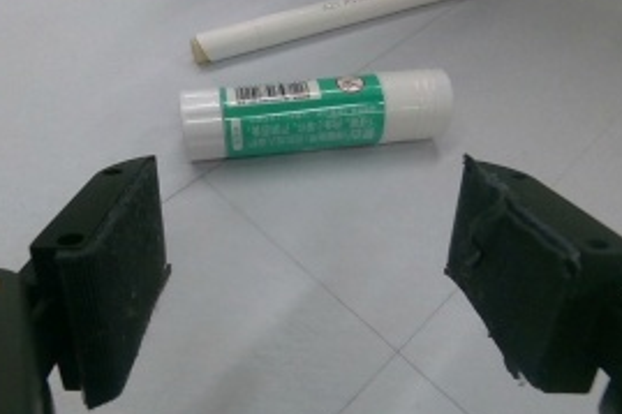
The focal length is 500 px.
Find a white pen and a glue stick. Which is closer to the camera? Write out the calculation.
White pen: at (280, 28), depth ≈ 22.0 cm
Glue stick: at (375, 109), depth ≈ 17.5 cm
Compare the depths: 17.5 < 22.0
Closer: glue stick
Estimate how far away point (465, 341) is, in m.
0.152
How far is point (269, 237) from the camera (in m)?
0.171
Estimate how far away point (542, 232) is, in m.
0.081
